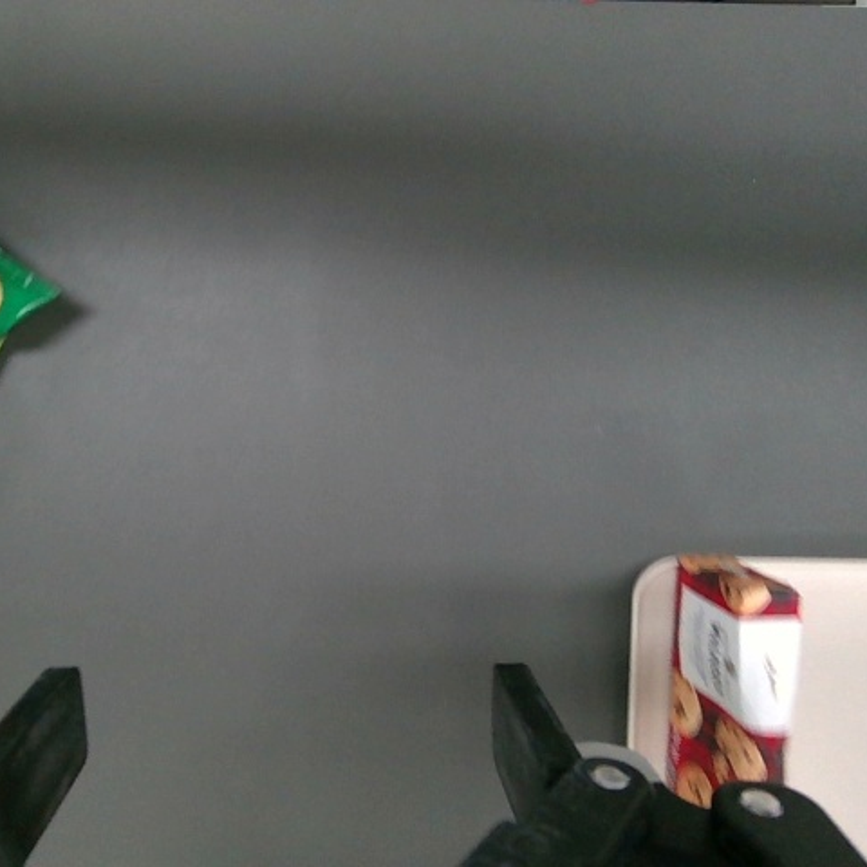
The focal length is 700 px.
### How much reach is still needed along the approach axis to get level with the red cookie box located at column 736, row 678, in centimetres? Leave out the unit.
26.2

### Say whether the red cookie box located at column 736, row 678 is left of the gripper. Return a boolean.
false

